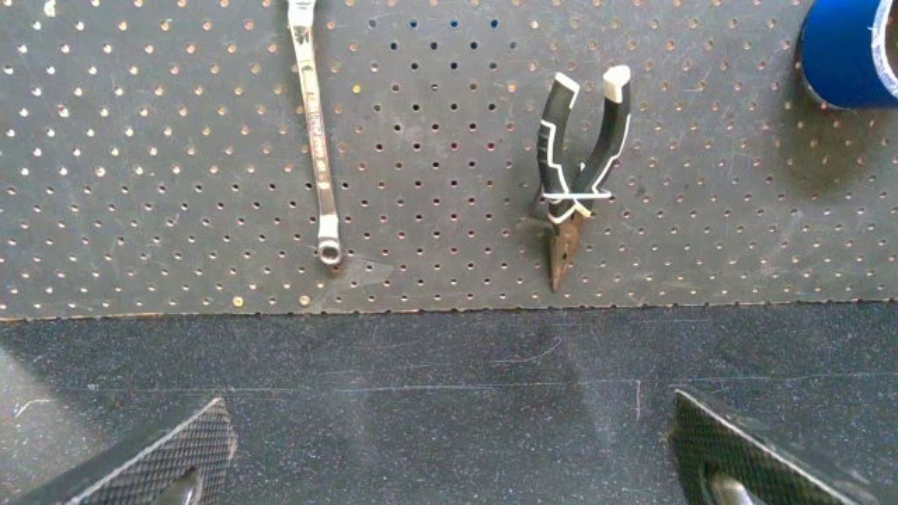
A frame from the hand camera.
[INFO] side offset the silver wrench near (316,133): left 3.8in
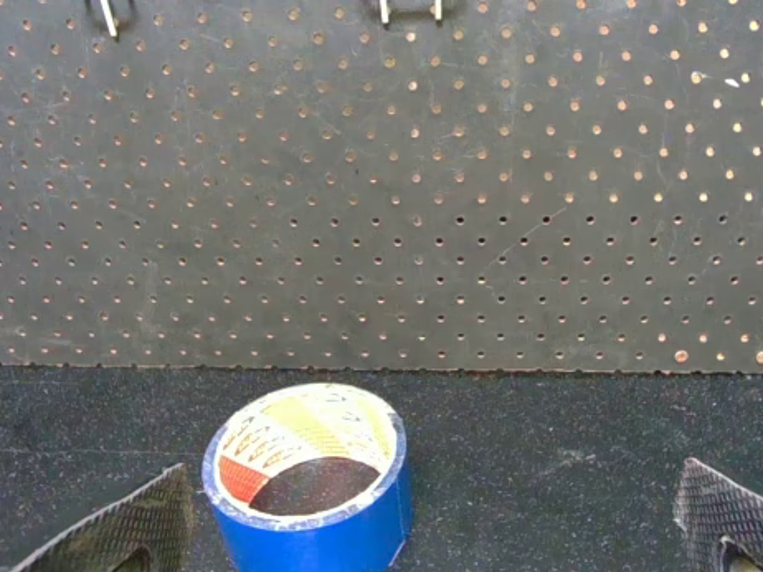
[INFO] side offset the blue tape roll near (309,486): left 2.7in
